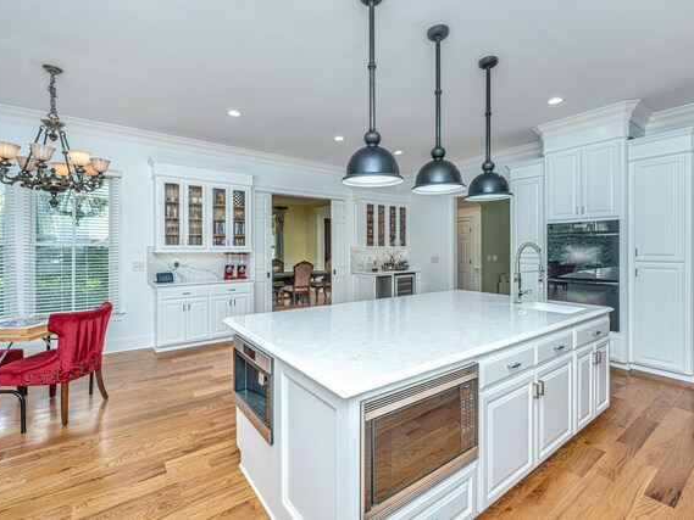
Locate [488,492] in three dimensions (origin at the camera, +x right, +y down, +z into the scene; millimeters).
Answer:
(680, 1119, 1714)

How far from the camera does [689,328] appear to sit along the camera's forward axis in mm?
3337

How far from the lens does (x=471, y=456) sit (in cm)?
161

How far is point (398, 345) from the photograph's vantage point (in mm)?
1662

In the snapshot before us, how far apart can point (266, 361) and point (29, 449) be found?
196 cm

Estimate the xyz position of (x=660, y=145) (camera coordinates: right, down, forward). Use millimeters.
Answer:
(3029, -1107, 3424)

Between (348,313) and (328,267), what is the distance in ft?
22.3

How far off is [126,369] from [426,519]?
3.64 meters

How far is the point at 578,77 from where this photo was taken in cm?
306

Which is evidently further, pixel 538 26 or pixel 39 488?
pixel 538 26

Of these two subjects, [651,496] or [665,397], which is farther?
[665,397]

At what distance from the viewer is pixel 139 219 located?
15.3 feet

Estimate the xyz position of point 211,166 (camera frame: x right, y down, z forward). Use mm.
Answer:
(-1934, -1342, 5168)

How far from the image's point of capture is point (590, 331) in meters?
2.39

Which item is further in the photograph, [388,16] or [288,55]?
[288,55]

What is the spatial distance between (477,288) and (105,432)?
714 centimetres

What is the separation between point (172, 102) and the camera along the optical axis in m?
3.65

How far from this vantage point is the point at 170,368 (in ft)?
13.0

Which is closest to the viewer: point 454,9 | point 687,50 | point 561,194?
point 454,9

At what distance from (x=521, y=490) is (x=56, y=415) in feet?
10.9

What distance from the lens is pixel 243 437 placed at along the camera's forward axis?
2095 millimetres

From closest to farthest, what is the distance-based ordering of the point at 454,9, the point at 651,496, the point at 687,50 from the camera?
the point at 651,496 → the point at 454,9 → the point at 687,50

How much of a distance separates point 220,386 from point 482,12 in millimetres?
3637
